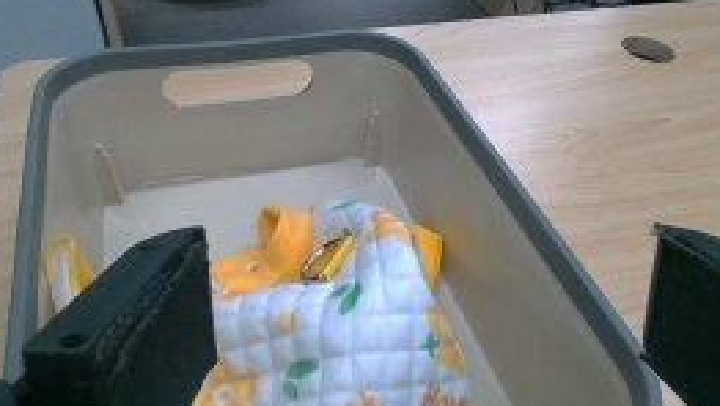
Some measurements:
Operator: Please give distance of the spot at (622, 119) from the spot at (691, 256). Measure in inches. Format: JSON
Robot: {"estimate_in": 16.3}
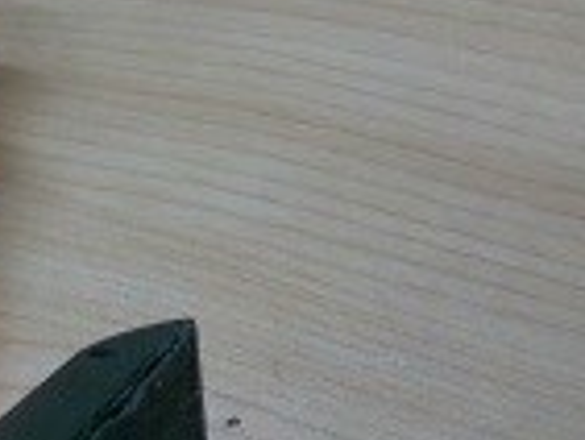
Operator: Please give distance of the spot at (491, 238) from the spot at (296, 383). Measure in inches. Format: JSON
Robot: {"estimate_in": 1.7}
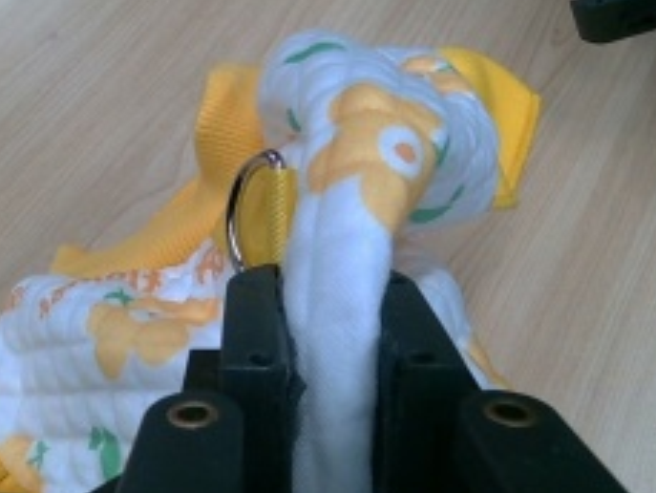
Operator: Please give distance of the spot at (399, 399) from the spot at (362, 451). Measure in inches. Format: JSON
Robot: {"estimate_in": 0.4}
